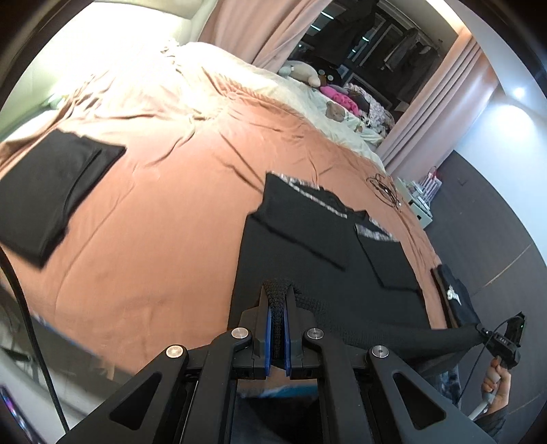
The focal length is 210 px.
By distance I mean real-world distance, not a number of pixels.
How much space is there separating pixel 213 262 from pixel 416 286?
0.584 m

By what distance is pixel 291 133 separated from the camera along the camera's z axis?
84.6 centimetres

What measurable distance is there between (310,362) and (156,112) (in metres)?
0.660

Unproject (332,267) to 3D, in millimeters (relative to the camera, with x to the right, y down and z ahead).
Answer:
(107, 61, 386)

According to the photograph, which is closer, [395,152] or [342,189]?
[342,189]

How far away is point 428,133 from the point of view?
138.0cm

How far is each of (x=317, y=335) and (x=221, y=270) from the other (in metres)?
0.227

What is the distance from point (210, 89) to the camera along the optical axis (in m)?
0.734

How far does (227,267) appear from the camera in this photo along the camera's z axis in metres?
0.294

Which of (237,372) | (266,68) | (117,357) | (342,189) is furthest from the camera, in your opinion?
(266,68)

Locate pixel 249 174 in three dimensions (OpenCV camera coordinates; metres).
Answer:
(-0.062, -0.148, 0.488)

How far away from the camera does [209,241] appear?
0.307 metres

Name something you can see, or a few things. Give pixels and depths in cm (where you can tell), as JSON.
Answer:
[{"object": "black T-shirt", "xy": [328, 260], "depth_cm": 39.4}, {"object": "folded black garment", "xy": [48, 191]}, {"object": "orange bedspread", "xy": [164, 219], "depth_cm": 28.6}]

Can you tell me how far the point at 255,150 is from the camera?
601mm

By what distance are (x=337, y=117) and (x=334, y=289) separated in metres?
1.649

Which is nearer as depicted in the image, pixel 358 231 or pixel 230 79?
pixel 358 231

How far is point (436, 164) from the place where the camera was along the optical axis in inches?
62.77

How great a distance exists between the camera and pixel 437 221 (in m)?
1.598
